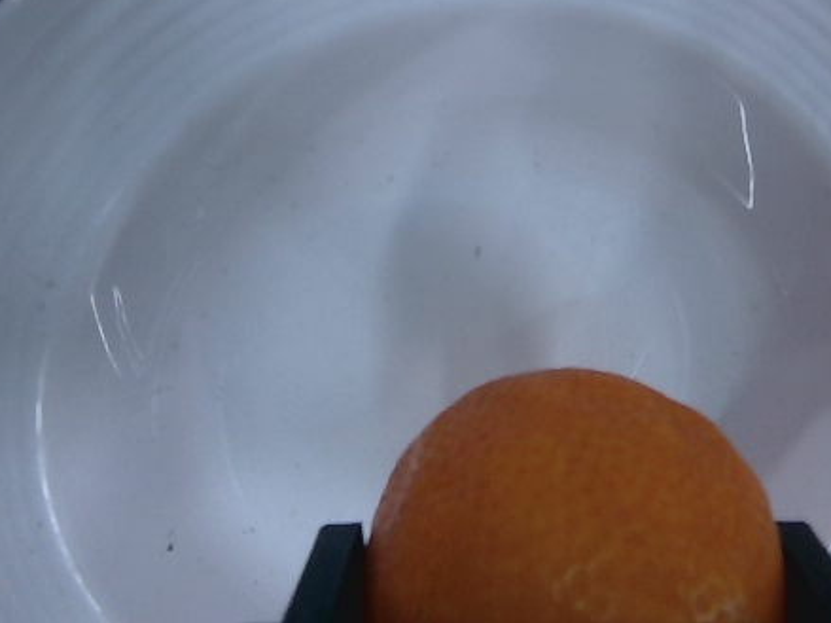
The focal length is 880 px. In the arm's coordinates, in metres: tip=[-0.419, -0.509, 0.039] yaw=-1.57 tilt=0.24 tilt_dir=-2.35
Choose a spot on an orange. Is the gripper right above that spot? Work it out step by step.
Orange: at (574, 544)
Spot straight below the gripper: (543, 527)
Error right in the picture ≈ -0.006 m (measured parallel to the ground, though from here the point appears right of the landing spot)
Error up in the picture ≈ 0.028 m
Picture right, in the arm's axes = (cos(yaw), sin(yaw)) = (cos(-1.57), sin(-1.57)) = (0.001, -1.000)
Picture up, in the arm's axes = (-sin(yaw), cos(yaw)) = (1.000, 0.001)
Move = error right × picture right + error up × picture up = -0.006 × (0.001, -1.000) + 0.028 × (1.000, 0.001) = (0.028, 0.006) m
Target = tip + move = (-0.419, -0.509) + (0.028, 0.006) = (-0.391, -0.503) m
Length of the move = √(0.028² + 0.006²) = 0.029 m
Lined up (within 0.02 m)? 0.029 ≥ 0.02, so no
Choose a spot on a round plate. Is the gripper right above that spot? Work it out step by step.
Round plate: at (419, 103)
Spot straight below the gripper: (543, 527)
Error right in the picture ≈ -0.020 m
Error up in the picture ≈ 0.082 m
Picture right, in the arm's axes = (cos(yaw), sin(yaw)) = (cos(-1.57), sin(-1.57)) = (0.001, -1.000)
Picture up, in the arm's axes = (-sin(yaw), cos(yaw)) = (1.000, 0.001)
Move = error right × picture right + error up × picture up = -0.020 × (0.001, -1.000) + 0.082 × (1.000, 0.001) = (0.082, 0.020) m
Target = tip + move = (-0.419, -0.509) + (0.082, 0.020) = (-0.337, -0.489) m
Length of the move = √(0.082² + 0.020²) = 0.084 m
Lined up (within 0.02 m)? 0.084 ≥ 0.02, so no
